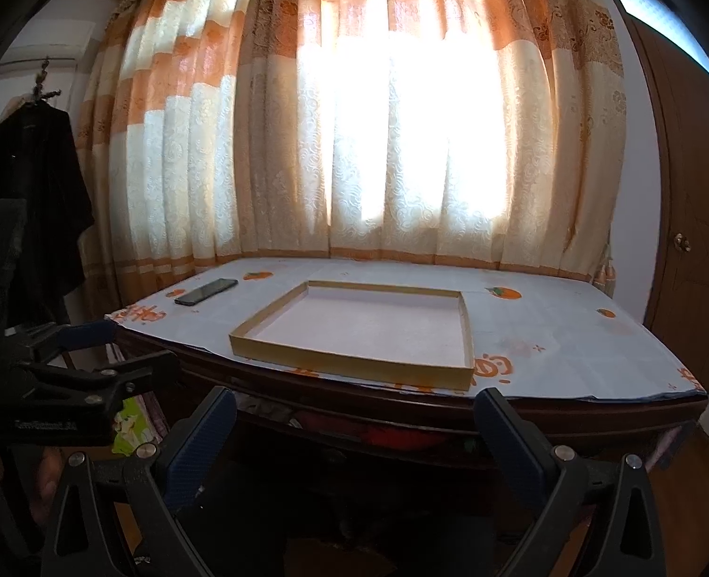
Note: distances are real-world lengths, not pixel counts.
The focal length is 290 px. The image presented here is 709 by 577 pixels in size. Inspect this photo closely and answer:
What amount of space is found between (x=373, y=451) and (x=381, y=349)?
0.413 ft

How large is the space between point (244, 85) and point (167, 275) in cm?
74.1

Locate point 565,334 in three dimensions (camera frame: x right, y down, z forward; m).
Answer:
(0.321, 0.064, 0.351)

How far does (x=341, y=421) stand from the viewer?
11.55 inches

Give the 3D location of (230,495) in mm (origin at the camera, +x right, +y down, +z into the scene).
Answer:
(-171, 281, 295)

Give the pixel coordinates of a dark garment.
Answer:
(35, 194)

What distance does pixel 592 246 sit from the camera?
0.574m

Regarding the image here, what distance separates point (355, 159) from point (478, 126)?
1.069 feet

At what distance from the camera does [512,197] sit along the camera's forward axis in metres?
0.609

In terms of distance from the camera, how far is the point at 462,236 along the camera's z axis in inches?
27.21

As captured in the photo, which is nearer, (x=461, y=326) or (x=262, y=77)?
(x=461, y=326)

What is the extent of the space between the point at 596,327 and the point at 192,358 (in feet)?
2.076

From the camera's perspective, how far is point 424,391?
0.865ft

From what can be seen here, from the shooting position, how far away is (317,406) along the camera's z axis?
0.300 m

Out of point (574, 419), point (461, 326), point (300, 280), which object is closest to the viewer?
point (574, 419)

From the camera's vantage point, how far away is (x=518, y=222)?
2.055 feet

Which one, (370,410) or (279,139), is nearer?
(370,410)

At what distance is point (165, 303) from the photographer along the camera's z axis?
0.511 m
